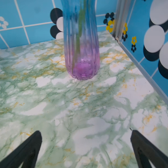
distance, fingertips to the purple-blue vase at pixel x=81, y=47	188 millimetres.
